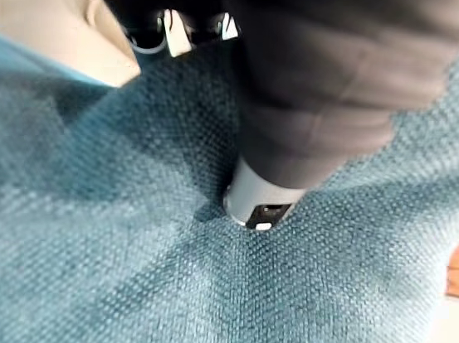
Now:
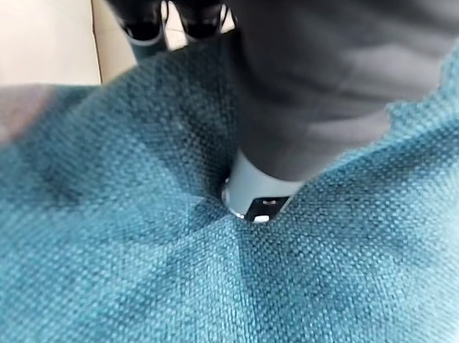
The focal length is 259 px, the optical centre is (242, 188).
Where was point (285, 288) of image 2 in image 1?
[273, 295]
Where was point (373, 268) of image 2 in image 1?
[359, 293]
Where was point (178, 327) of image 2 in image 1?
[170, 319]
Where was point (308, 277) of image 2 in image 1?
[297, 290]
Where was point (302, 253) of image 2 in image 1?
[295, 267]
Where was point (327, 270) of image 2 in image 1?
[316, 288]
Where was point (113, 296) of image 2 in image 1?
[112, 283]
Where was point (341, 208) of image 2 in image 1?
[343, 233]
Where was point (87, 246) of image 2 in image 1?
[90, 235]
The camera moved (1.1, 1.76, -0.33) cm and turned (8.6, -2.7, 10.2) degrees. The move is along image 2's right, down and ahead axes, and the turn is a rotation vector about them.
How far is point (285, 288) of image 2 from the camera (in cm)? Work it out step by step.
Same point in image 1: (273, 295)
Lens distortion: small
Without the rotation = (273, 295) rotated by (-8.6, 2.7, -10.2) degrees = (312, 336)
Parallax in y = 336 - 288 = 48 px
Pixels from centre = 336 - 188 = 148 px
Depth = (focal length · move down - pixels from centre · move ahead) / parallax = (259 · 1.76 - 148 · (-0.33)) / 48 = (455.84 - (-48.84)) / 48 = 504.68 / 48 = 10.5 cm
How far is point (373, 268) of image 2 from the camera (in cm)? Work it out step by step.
Same point in image 1: (359, 293)
Lens distortion: small
Without the rotation = (359, 293) rotated by (-8.6, 2.7, -10.2) degrees = (405, 318)
Parallax in y = 318 - 268 = 50 px
Pixels from centre = 318 - 188 = 130 px
Depth = (focal length · move down - pixels from centre · move ahead) / parallax = (259 · 1.76 - 130 · (-0.33)) / 50 = (455.84 - (-42.9)) / 50 = 498.74 / 50 = 10.0 cm
